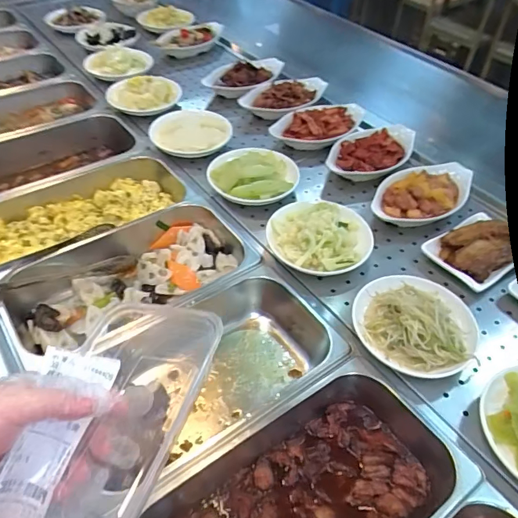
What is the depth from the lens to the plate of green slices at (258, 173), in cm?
75.3
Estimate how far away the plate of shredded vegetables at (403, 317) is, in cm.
56.0
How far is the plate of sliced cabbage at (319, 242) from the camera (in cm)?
64.9
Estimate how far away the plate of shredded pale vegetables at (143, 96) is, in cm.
92.5
